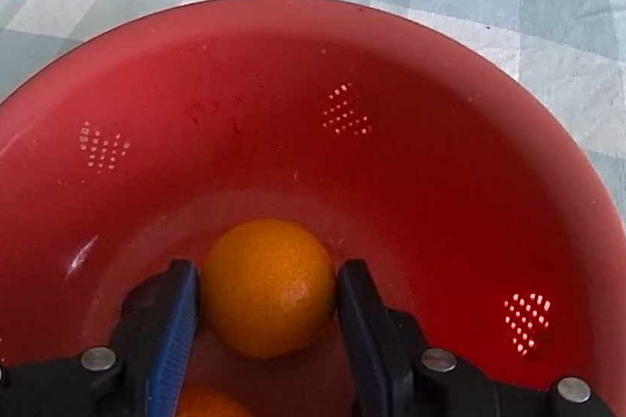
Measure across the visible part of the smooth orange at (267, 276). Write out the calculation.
Actual size: about 3.8 cm
Opposite edges: (263, 218), (273, 358)
Apparent size = sqrt((273 - 263)^2 + (358 - 218)^2) = 140 px
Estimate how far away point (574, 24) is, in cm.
18.1
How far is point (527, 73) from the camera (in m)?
0.173
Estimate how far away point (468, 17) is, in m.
0.192
